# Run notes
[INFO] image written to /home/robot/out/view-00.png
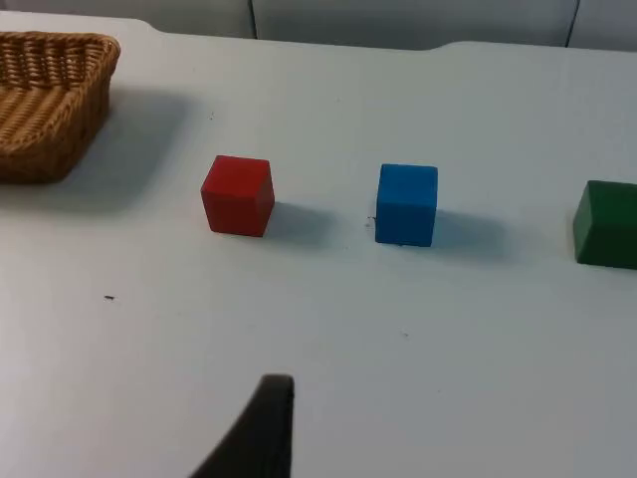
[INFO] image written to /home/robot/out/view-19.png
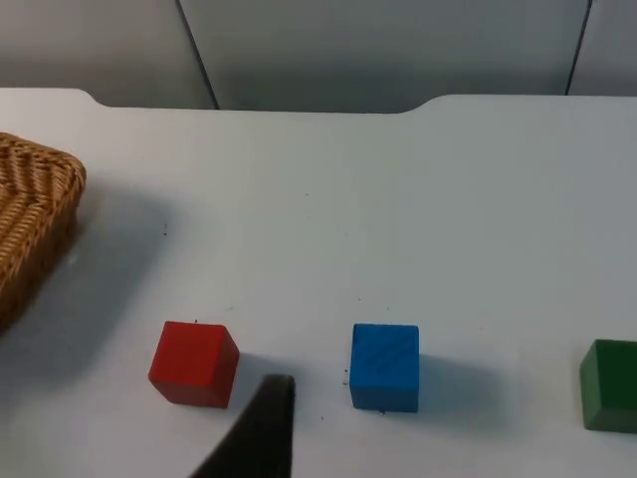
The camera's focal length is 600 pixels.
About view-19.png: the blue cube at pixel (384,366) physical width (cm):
4.9
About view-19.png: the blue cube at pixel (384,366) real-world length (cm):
7.0
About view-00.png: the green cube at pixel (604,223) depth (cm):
47.2
